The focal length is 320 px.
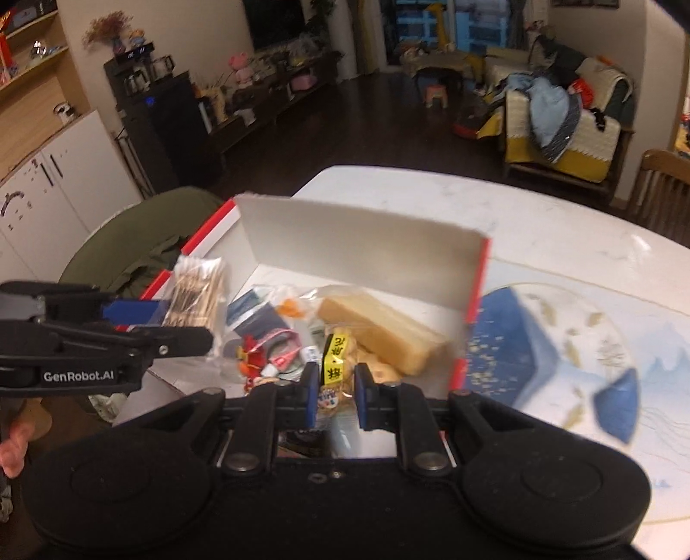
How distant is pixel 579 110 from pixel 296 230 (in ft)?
5.768

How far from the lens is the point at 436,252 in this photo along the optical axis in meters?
0.288

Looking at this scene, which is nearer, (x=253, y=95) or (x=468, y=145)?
(x=468, y=145)

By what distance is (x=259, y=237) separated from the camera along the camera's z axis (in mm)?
384

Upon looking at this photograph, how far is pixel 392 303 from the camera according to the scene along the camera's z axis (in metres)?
0.351

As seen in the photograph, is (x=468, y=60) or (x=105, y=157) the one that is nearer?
(x=105, y=157)

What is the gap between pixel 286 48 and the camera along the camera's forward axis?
2843 millimetres

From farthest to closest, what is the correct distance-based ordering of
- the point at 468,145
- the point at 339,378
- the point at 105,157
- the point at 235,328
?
the point at 468,145, the point at 105,157, the point at 235,328, the point at 339,378

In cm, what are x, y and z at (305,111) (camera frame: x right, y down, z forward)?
(-34.8, -193.2, 300.0)

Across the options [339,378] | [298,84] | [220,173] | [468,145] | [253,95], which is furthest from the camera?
[298,84]

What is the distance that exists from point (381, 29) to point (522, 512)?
510.8 cm

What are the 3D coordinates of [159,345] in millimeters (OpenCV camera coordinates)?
(-96, 27, 151)

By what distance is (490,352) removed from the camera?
296 millimetres

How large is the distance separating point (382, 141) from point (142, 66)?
1.888 m

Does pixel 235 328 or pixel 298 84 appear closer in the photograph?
pixel 235 328

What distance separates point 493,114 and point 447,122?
0.944 meters

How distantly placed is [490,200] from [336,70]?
412.5cm

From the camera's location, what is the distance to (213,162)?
213.7cm

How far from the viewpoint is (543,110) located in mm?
1174

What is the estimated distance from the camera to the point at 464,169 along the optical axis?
1836 mm

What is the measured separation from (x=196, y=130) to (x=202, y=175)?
1.120ft

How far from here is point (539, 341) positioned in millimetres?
292

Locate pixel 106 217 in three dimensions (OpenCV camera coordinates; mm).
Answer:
(-1337, -442, 1460)
